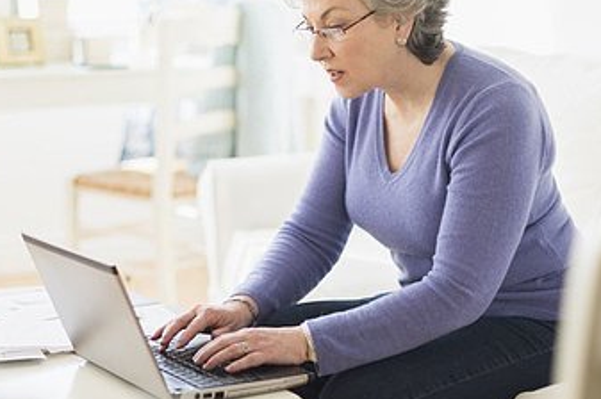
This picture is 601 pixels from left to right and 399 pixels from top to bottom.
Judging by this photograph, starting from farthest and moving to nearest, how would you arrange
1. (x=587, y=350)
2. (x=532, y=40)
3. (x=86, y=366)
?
(x=532, y=40), (x=86, y=366), (x=587, y=350)

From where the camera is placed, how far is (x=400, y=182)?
2.14 metres

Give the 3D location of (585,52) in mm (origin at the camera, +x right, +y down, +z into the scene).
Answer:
(734, -380, 3764)

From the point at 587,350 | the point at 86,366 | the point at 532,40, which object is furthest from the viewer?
the point at 532,40

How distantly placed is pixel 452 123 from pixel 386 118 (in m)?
0.20

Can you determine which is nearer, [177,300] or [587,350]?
[587,350]

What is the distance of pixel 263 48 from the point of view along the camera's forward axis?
4011mm

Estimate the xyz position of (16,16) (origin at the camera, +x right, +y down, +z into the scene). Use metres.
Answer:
(-0.80, -0.51, 4.04)

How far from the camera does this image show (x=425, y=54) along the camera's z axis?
2.12 meters

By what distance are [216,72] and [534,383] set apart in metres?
2.10

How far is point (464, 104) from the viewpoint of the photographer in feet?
6.71

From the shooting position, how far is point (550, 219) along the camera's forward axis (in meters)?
2.11

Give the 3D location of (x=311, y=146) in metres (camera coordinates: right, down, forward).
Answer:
(0.03, -0.16, 4.51)

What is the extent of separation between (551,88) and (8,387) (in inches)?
48.0

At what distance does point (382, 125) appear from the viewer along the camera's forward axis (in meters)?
2.21

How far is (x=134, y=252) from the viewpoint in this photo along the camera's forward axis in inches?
196

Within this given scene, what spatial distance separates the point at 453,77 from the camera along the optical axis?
2.10 metres

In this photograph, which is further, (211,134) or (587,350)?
(211,134)

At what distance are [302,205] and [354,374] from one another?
0.40m

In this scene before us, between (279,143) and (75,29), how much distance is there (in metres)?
1.05

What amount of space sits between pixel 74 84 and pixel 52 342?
188 centimetres

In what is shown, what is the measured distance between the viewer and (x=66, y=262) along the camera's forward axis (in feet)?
5.95
